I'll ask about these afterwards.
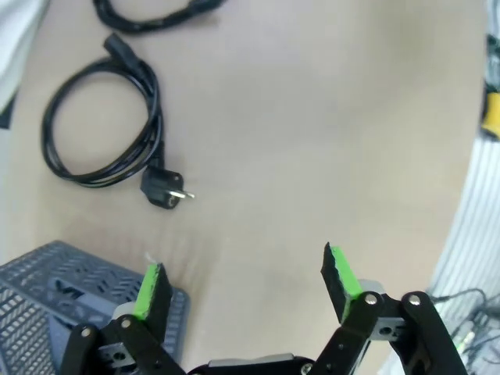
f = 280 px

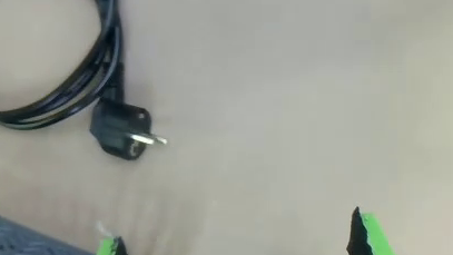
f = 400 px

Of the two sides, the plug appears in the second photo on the left.
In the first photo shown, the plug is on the left.
